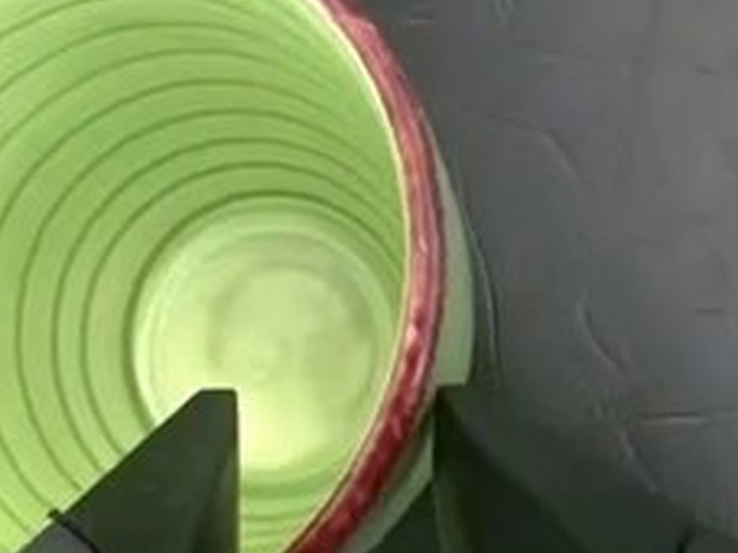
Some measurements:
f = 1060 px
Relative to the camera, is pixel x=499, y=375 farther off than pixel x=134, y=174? Yes.
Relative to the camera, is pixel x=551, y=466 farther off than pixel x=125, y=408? No.
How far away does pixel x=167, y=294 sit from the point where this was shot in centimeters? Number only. 17.7
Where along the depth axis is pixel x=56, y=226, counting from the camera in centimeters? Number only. 15.6
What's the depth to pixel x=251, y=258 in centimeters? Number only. 17.9
